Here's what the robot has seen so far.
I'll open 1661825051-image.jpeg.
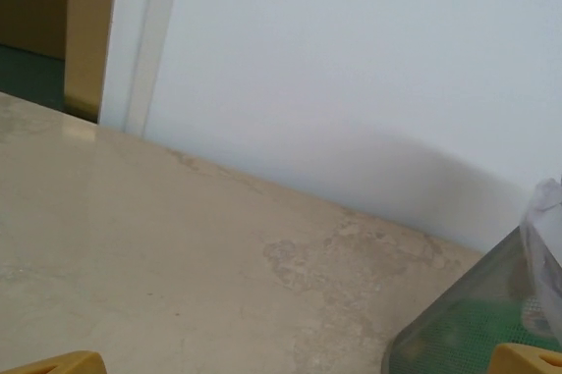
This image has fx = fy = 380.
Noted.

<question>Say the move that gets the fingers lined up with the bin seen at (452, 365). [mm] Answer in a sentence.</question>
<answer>Pointing the fingers straight at the bin seen at (452, 365) calls for a shift of 151 mm to the right and 207 mm down.</answer>
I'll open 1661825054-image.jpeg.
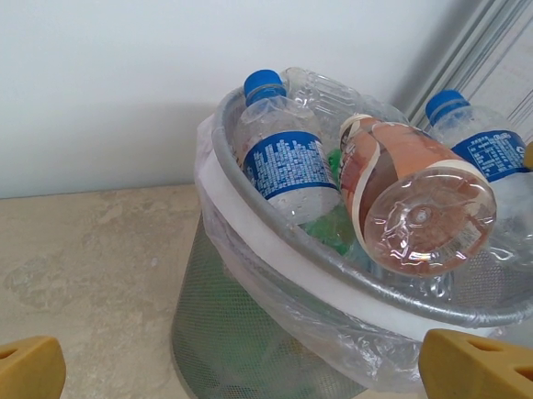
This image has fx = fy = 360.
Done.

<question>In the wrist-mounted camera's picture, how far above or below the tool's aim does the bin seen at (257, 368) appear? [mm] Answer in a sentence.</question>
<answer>In the wrist camera image, the vertical offset of the bin seen at (257, 368) from the gripper's pointing line is 153 mm down.</answer>
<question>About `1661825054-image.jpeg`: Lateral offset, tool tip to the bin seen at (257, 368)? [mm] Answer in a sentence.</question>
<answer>The arm's lateral step to align the jaws with the bin seen at (257, 368) is 16 mm to the right.</answer>
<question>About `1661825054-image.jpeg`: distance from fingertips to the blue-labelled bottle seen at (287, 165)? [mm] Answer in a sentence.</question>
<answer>The distance from the fingertips to the blue-labelled bottle seen at (287, 165) is 145 mm.</answer>
